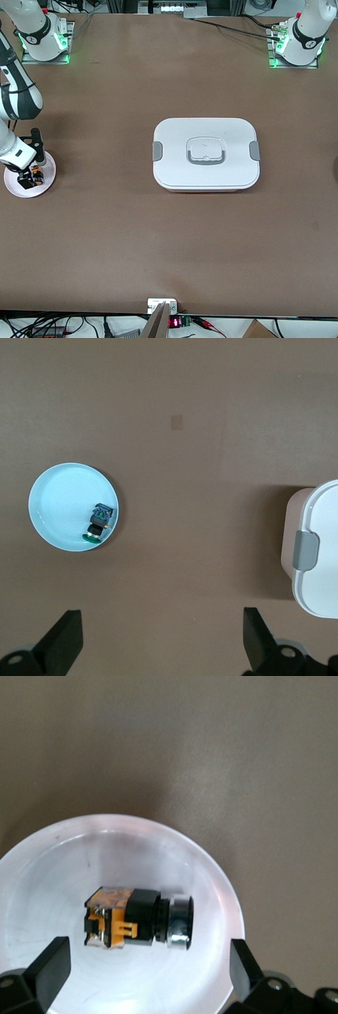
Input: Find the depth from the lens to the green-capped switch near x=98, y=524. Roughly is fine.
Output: Approx. 56 centimetres.
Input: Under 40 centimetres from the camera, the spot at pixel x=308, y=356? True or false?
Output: False.
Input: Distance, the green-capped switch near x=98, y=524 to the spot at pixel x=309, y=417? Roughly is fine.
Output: Approx. 48 centimetres.
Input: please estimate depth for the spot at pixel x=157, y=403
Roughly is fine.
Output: Approx. 56 centimetres.
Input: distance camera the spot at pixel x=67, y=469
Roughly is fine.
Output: Approx. 57 centimetres.
